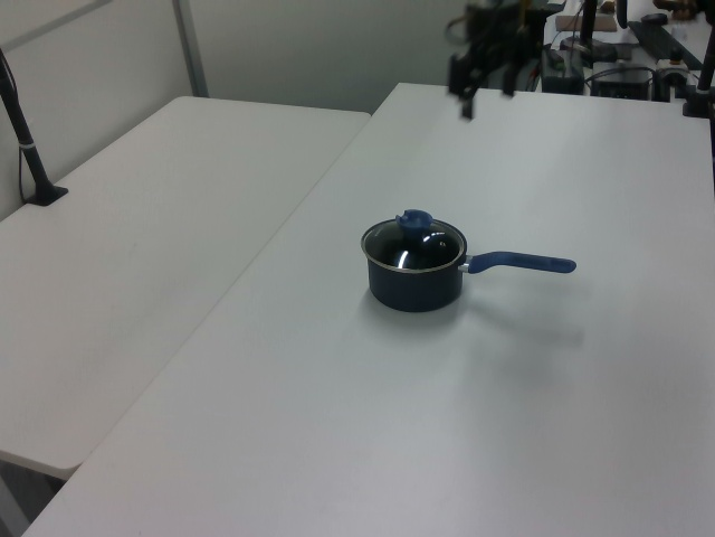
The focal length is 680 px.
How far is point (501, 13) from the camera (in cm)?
90.3
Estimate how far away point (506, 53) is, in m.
0.969
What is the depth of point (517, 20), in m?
0.924
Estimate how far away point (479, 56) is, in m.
0.948
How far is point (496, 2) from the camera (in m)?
0.901
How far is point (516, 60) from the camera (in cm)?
99.8
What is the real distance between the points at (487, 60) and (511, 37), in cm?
4.6
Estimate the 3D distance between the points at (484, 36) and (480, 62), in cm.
3.8
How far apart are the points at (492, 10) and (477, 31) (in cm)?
3.5
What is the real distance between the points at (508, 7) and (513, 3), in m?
0.013
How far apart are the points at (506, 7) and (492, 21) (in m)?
0.027
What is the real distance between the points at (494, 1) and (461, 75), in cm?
10.4
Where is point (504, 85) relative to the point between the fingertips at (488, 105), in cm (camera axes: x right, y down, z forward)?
2.7, -3.5, 1.5
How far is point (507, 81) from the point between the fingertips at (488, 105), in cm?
4.9
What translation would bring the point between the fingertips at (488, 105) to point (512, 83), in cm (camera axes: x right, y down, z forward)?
3.6, -3.4, 0.0
